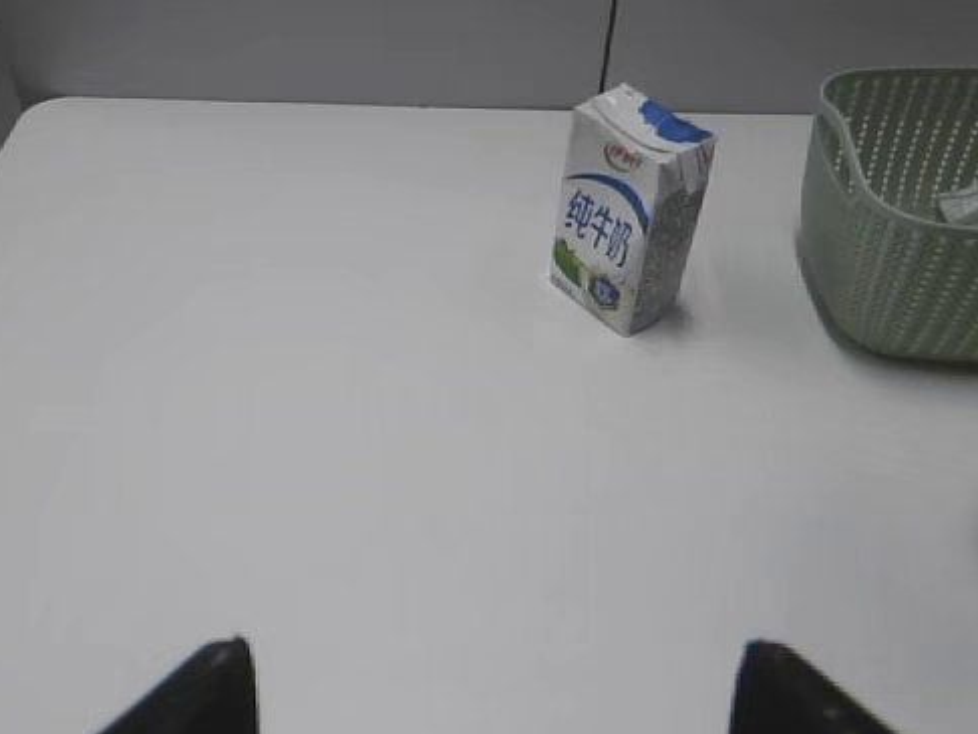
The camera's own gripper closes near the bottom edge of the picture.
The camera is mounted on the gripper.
### How far must the arm move sideways so the gripper is aligned with the basket located at [918, 286]?
The TCP must translate sideways to align with the basket located at [918, 286], by 0.206 meters right.

### How far does the basket located at [918, 286] lie from the point of view of this shot?
The camera sees the basket located at [918, 286] at a depth of 0.472 meters.

